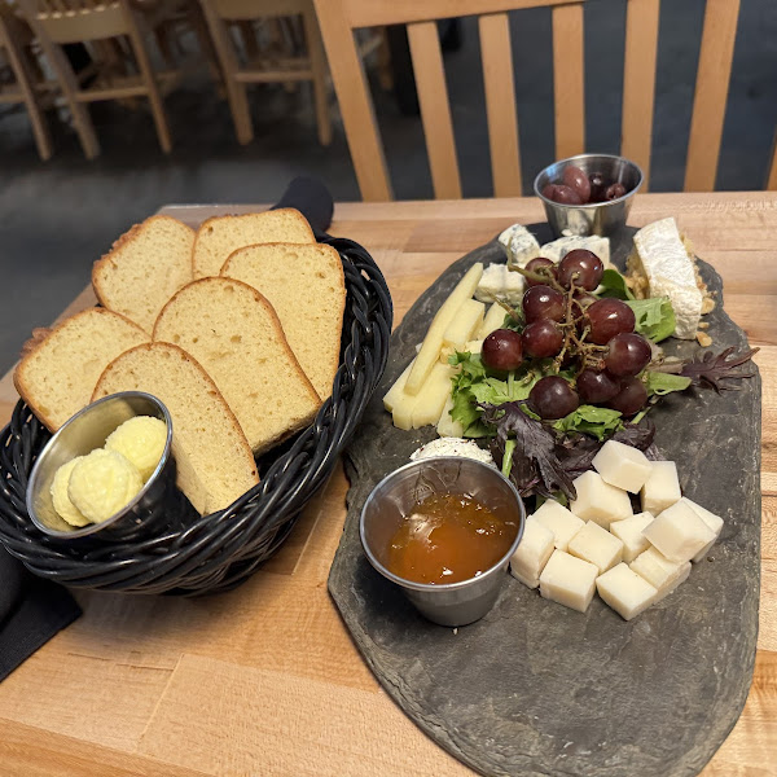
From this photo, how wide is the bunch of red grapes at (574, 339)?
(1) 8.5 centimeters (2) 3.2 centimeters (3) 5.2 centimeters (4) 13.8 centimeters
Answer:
(1)
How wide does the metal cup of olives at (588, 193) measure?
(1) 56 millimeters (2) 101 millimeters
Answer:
(1)
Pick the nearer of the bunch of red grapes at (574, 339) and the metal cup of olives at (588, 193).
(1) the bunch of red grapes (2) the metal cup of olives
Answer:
(1)
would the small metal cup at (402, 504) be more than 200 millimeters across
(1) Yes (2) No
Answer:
(2)
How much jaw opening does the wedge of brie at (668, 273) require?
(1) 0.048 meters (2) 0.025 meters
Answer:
(2)
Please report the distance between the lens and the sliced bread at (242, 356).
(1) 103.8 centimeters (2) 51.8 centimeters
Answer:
(2)
